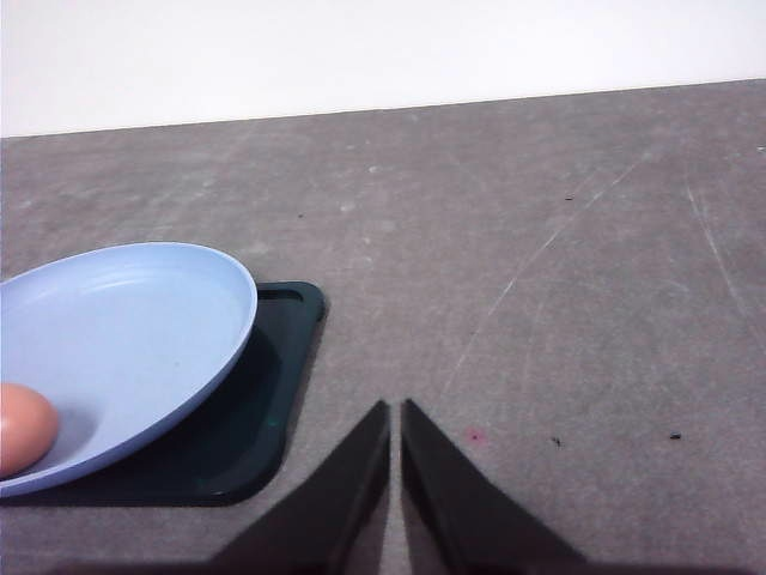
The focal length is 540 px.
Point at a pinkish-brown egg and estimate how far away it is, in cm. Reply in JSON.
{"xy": [28, 413], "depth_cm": 24.2}
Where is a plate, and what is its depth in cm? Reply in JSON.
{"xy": [126, 334], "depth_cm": 33.0}
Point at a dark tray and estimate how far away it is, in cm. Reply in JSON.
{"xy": [222, 454], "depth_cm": 25.6}
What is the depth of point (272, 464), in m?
0.249
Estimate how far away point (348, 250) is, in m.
0.408
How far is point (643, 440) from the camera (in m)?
0.247
